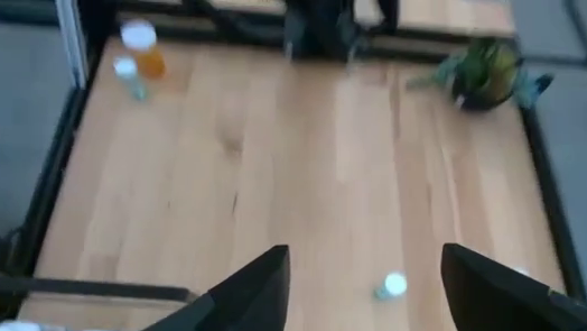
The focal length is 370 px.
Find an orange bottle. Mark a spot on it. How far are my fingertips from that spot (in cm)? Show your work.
Where the fingertips would meet: pixel (367, 262), depth ≈ 10.9 cm
Orange bottle: pixel (137, 29), depth ≈ 53.0 cm
Forward = object depth − fingertip depth = 53.0 − 10.9 = 42.1 cm
Right of the fingertips ≈ -29.8 cm
Down from the fingertips ≈ -26.8 cm
Total distance = √(forward² + right² + down²) = √(42.1² + (-29.8)² + (-26.8)²) = 58.1 cm
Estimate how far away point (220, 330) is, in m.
0.060
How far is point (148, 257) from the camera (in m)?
0.470
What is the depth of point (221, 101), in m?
0.580
